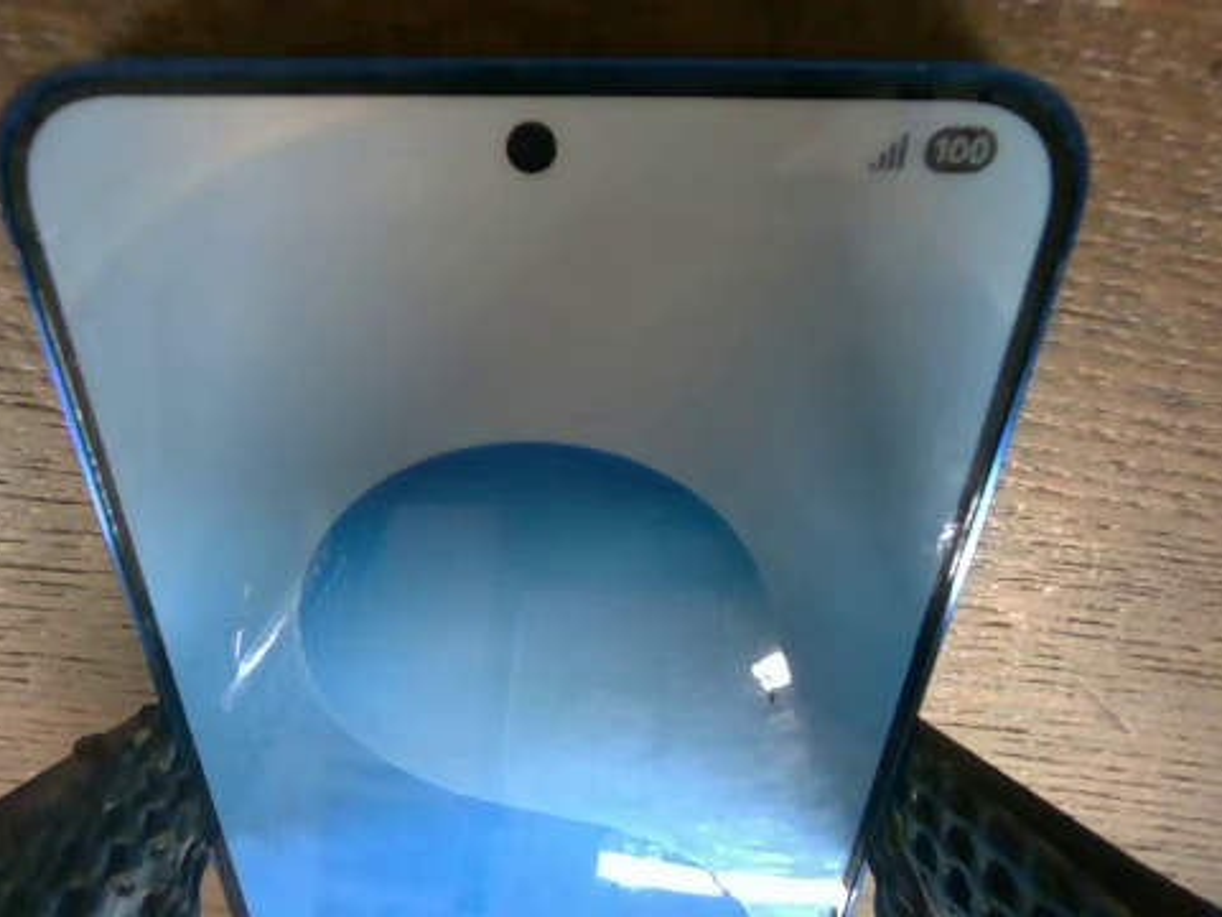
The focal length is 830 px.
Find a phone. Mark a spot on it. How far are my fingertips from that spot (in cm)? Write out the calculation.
Where the fingertips would meet: at (543, 753), depth ≈ 9.5 cm
Phone: at (540, 342), depth ≈ 6.4 cm
Ahead = object depth − fingertip depth = 6.4 − 9.5 = -3.1 cm
Right of the fingertips ≈ 0.0 cm
Down from the fingertips ≈ -4.3 cm
Total distance = √(ahead² + right² + down²) = √((-3.1)² + 0.0² + (-4.3)²) = 5.3 cm
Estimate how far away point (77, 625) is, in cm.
9.1
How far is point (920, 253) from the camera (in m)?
0.061
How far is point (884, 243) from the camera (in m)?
0.060
